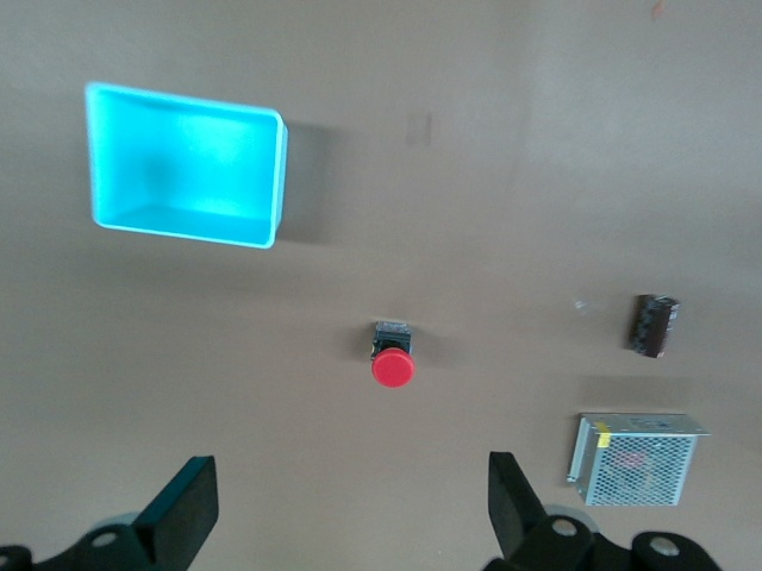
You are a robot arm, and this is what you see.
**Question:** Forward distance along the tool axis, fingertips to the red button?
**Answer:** 25.2 cm.

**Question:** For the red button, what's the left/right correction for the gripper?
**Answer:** 1.8 cm to the right.

